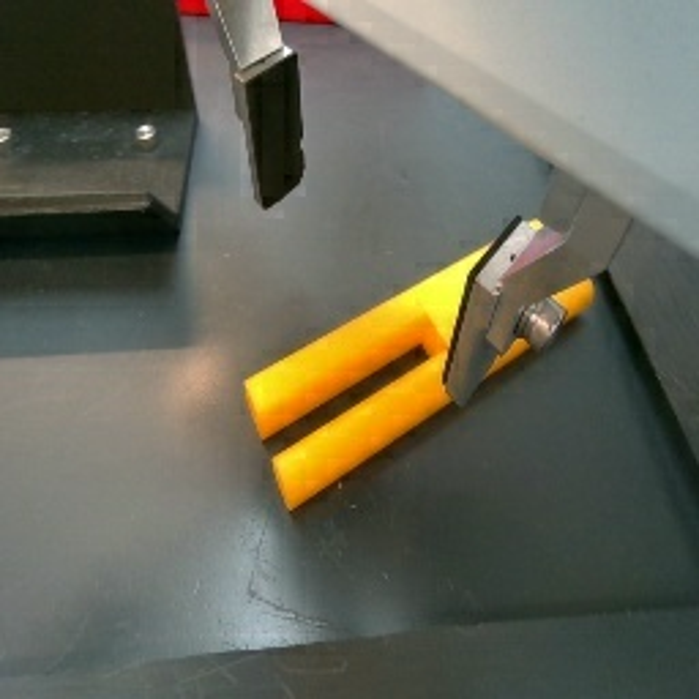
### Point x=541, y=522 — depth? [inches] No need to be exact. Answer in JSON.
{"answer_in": 6}

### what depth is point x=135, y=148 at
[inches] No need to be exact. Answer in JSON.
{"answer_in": 9}

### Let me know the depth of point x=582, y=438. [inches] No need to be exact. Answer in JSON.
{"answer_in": 7}

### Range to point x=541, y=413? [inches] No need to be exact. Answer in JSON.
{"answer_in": 7}

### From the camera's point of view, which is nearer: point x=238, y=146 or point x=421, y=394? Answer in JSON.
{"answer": "point x=421, y=394"}

